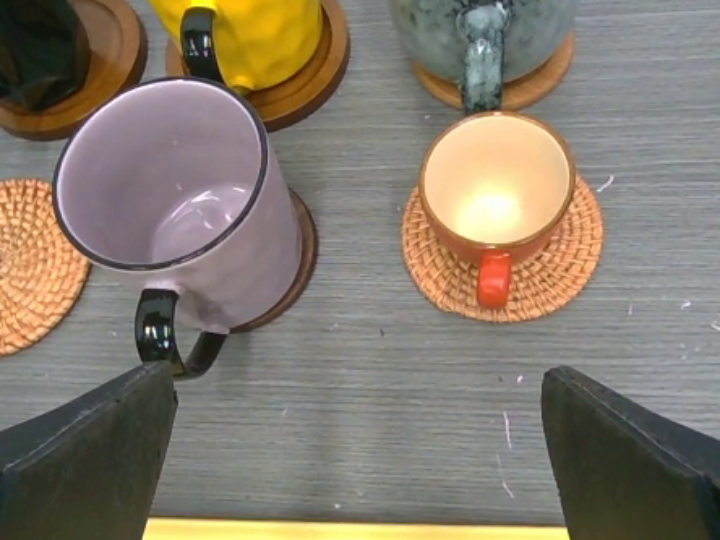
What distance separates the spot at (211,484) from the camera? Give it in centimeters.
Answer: 29.8
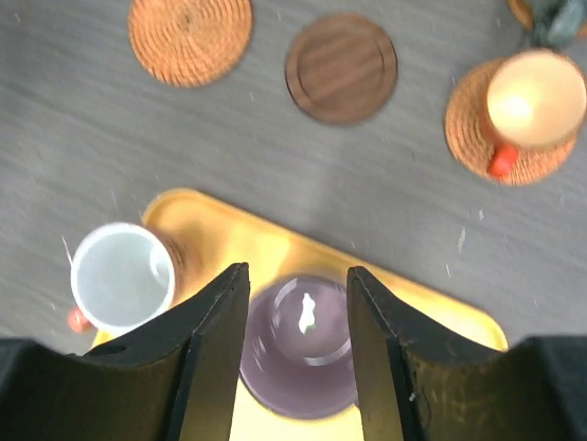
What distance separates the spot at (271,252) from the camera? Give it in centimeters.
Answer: 34.0
